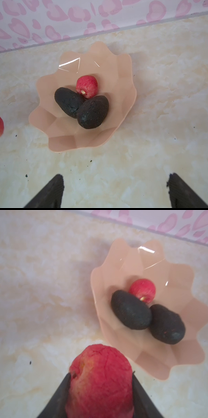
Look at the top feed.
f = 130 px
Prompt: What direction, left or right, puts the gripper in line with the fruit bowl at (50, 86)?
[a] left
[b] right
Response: [a] left

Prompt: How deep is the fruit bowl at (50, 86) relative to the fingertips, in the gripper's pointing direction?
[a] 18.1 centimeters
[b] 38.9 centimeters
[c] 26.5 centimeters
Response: [c] 26.5 centimeters

